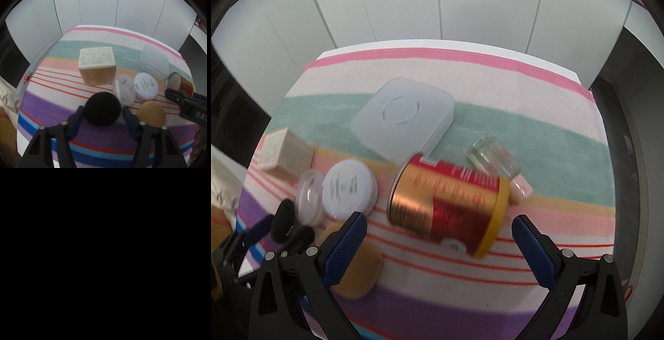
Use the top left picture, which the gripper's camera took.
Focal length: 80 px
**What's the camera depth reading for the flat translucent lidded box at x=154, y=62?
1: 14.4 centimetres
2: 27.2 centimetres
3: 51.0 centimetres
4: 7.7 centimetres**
1: 14.4 centimetres

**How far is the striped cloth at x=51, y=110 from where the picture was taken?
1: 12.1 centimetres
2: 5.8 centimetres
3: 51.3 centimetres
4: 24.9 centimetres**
1: 12.1 centimetres

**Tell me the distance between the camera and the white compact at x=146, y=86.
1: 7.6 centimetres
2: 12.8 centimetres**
2: 12.8 centimetres

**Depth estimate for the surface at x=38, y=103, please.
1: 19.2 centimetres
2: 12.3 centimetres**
2: 12.3 centimetres

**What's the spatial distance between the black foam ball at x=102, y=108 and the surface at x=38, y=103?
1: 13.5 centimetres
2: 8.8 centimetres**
1: 13.5 centimetres

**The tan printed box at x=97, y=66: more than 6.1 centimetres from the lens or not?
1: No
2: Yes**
2: Yes

